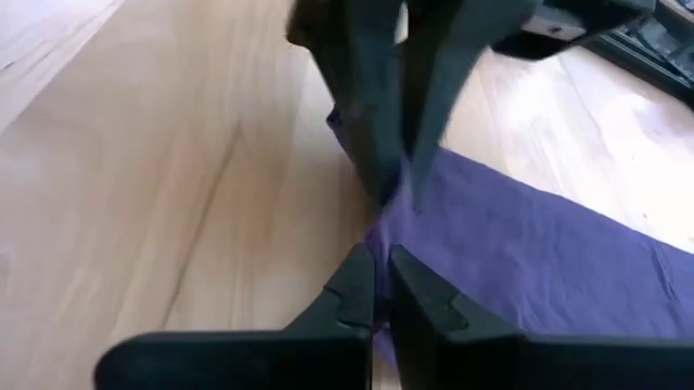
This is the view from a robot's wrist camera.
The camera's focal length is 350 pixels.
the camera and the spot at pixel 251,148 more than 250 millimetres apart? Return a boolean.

False

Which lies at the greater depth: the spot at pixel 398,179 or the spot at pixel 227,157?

The spot at pixel 227,157

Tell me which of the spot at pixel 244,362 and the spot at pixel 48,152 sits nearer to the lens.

The spot at pixel 244,362

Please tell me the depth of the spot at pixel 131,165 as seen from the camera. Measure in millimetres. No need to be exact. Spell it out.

One hundred twenty-six millimetres

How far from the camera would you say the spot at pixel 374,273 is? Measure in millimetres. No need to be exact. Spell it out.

Eighty-four millimetres

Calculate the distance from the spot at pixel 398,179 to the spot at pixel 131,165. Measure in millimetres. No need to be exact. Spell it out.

Ninety-five millimetres

